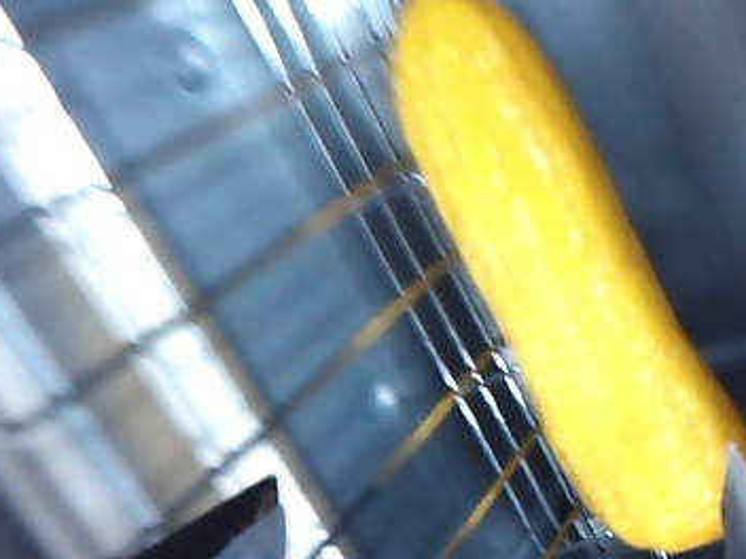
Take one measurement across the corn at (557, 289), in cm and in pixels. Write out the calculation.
Physical size ≈ 3.6 cm
Edge pixels: (496, 322), (640, 245)
Apparent size = √((640 - 496)² + (322 - 245)²) = 163 px
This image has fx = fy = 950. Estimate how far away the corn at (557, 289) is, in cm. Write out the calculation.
Distance from the camera = focal length × physical size / apparent size = 950 × 3.6 / 163 = 21.0 cm
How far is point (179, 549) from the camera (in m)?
0.084
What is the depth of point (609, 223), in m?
0.204
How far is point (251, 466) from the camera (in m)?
0.235
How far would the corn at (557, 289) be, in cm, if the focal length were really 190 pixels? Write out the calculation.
Distance from the camera = focal length × physical size / apparent size = 190 × 3.6 / 163 = 4.2 cm
